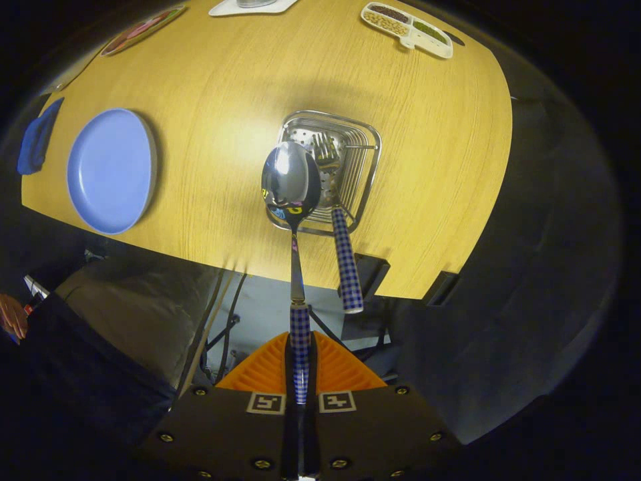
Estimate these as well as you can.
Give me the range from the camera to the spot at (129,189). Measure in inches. 8.3 inches
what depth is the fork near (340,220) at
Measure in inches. 7.2 inches
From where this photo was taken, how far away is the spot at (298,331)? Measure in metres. 0.122 metres
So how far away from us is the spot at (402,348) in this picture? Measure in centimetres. 85.2 centimetres
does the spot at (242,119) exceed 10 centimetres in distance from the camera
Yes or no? Yes
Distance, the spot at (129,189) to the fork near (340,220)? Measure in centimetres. 29.0 centimetres
